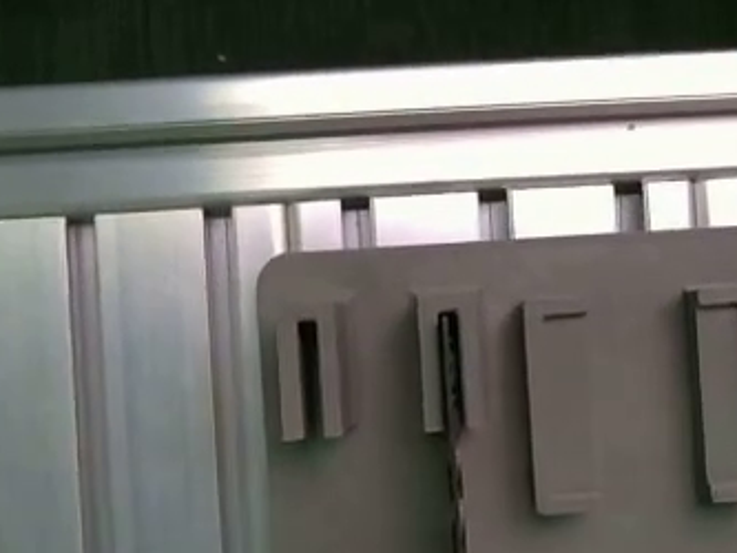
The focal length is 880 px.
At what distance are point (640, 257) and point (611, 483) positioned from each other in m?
0.064

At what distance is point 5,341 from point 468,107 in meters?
0.148

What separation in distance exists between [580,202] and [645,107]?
0.112 feet

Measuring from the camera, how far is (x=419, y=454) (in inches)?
9.58

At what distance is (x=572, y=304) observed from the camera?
23.3cm

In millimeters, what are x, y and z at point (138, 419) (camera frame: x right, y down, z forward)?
(-65, 41, 254)

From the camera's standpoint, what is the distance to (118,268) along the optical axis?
10.09 inches

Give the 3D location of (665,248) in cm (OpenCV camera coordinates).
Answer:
(8.4, -0.8, 24.2)

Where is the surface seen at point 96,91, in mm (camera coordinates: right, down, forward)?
(-77, -52, 258)

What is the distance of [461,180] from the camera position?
25.3 cm

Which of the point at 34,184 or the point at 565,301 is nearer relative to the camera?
the point at 565,301

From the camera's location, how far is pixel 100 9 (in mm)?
1088

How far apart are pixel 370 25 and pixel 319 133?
2.797 feet

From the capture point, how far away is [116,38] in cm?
108.6

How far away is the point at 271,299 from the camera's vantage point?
24.8 cm

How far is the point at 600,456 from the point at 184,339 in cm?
12.2

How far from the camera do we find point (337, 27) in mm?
1071

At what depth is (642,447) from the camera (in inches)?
9.43

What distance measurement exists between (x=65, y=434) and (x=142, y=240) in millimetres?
59

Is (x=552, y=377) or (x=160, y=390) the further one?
(x=160, y=390)

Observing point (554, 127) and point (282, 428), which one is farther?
point (554, 127)
